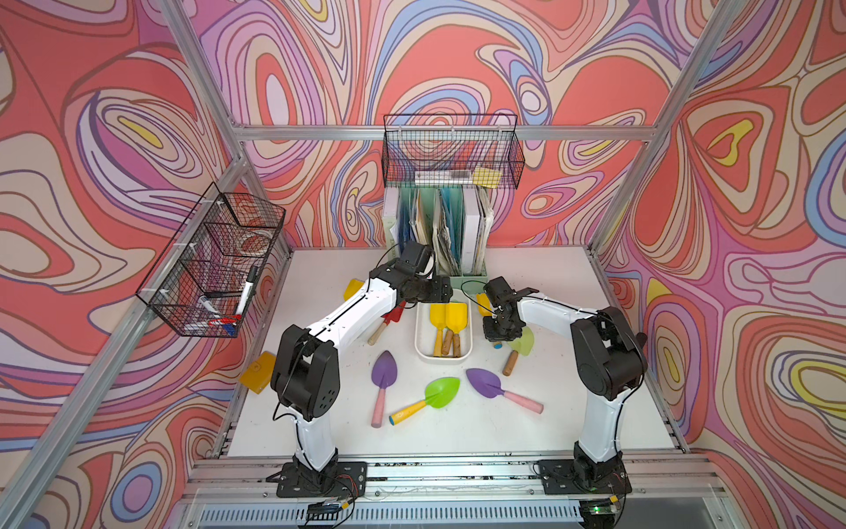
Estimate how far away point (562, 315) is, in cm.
60.0
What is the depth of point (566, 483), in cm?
73.9
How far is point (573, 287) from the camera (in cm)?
111.9
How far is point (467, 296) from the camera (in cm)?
85.4
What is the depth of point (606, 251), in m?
1.210
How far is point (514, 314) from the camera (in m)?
0.737
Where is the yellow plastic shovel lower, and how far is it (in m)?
(484, 307), 0.827 m
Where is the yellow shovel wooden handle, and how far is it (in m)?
(457, 342), 0.958 m
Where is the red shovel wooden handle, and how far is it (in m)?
(395, 315), 1.031 m
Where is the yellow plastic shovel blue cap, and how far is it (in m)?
(354, 286), 1.091 m
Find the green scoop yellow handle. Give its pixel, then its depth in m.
(440, 392), 0.881 m
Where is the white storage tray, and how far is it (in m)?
(424, 331), 1.001 m
